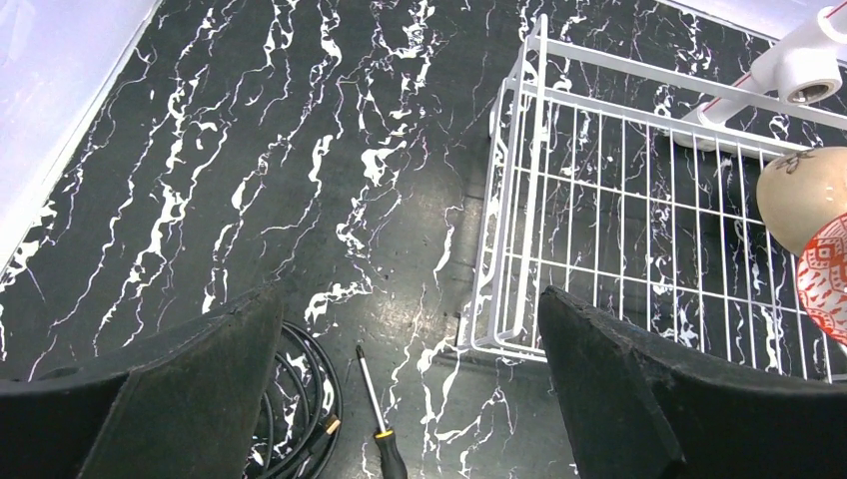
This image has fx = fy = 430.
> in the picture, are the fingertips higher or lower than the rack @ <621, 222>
lower
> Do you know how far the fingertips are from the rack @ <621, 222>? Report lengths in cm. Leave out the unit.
37.3
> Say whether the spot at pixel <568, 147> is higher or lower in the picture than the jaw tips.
higher
